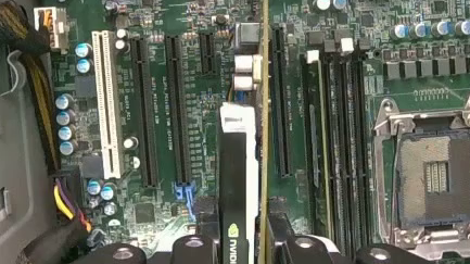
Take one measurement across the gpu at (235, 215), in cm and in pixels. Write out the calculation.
Physical size ≈ 1.2 cm
Edges: (219, 215), (257, 215)
Size in the image = 257 - 219 = 38 px
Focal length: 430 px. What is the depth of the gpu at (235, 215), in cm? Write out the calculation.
Distance from the camera = focal length × physical size / size in the image = 430 × 1.2 / 38 = 13.6 cm
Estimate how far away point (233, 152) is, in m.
0.14
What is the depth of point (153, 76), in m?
0.26
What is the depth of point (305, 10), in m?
0.26
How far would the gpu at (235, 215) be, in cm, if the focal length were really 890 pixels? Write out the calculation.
Distance from the camera = focal length × physical size / size in the image = 890 × 1.2 / 38 = 28.1 cm
